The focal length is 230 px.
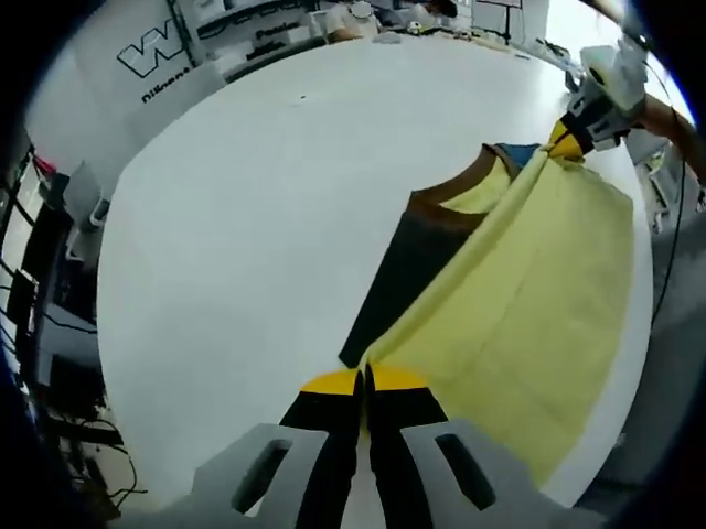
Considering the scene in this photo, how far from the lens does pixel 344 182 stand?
196 mm

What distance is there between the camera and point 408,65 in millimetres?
377

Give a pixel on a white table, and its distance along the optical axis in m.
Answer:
(254,220), 0.189 m

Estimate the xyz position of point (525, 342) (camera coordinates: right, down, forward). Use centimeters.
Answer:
(10.2, 4.7, 11.0)

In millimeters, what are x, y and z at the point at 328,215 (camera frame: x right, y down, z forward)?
(-23, -38, 180)

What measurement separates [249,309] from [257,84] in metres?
0.64

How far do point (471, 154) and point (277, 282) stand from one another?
215mm

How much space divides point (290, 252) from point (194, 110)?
74.8cm

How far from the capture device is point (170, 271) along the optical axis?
178 mm

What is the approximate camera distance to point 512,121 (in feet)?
0.77

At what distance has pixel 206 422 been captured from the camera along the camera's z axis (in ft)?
0.36

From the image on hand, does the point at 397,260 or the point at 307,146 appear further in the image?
the point at 307,146

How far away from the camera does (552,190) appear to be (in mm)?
162

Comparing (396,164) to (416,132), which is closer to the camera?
(396,164)

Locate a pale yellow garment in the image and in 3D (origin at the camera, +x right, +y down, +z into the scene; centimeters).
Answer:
(530, 309), at (11.0, 2.9, 11.9)

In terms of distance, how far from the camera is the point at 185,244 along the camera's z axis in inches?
7.54

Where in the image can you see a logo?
[154, 50]

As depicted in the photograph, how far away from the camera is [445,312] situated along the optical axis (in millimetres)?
128

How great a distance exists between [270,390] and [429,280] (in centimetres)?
12.0

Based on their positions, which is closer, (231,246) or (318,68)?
(231,246)
